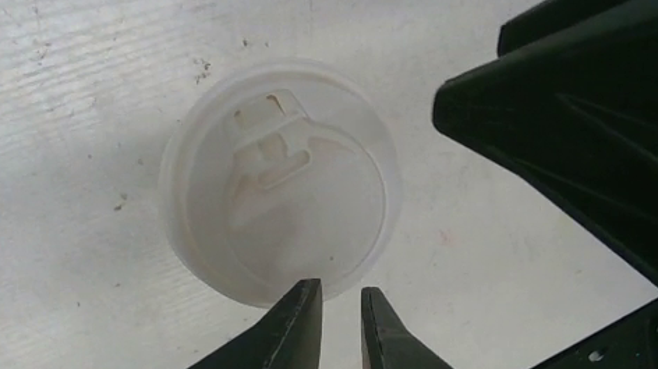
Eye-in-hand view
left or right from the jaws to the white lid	left
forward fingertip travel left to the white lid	47 millimeters
